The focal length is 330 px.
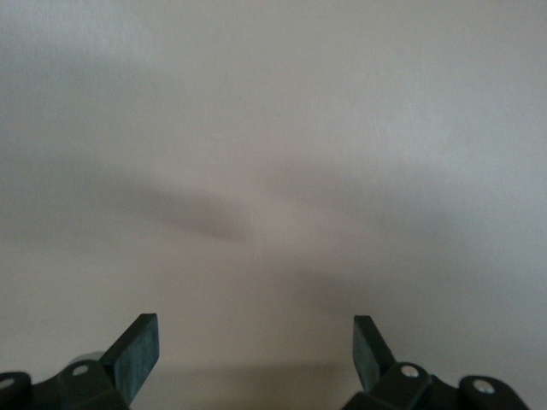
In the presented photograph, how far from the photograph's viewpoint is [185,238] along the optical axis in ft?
0.886

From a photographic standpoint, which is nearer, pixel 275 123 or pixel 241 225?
pixel 275 123

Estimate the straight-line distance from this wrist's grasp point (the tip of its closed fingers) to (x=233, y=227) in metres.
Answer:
0.118

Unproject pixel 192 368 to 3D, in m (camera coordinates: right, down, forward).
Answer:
(-0.078, 0.150, 0.309)

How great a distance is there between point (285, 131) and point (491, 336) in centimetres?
28.5

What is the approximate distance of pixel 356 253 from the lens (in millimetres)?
285

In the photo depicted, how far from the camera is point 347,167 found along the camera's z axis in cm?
26.2

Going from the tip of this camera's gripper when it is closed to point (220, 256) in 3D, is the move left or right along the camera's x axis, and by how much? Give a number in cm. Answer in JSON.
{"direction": "left", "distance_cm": 3.6}

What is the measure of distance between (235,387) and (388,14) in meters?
0.344

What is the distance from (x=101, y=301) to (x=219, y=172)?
6.02 inches

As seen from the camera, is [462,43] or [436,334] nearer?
[462,43]

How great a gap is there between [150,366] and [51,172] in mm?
181

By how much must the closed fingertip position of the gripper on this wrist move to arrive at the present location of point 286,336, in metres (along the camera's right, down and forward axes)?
(0.020, 0.056, 0.141)

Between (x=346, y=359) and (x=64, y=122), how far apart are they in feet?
1.031

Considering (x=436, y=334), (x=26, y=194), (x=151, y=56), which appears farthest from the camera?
(x=436, y=334)

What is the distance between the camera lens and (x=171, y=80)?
234 millimetres

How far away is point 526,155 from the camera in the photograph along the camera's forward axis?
0.269m

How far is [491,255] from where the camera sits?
295 millimetres

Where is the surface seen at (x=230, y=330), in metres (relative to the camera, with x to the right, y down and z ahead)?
(-0.041, 0.110, 0.299)

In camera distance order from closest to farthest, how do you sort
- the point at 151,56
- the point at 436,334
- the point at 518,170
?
the point at 151,56 → the point at 518,170 → the point at 436,334

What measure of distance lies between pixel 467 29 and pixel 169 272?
29.5cm

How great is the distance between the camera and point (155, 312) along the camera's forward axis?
288mm

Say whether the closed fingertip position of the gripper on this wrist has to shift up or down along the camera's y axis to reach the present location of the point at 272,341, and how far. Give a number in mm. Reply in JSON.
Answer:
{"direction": "down", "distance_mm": 61}

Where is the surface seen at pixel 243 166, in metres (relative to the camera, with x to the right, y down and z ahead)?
(-0.025, -0.033, 0.256)

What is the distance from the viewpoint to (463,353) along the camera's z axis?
1.072 feet

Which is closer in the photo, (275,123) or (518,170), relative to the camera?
(275,123)

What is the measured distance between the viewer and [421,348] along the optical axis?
1.055 ft
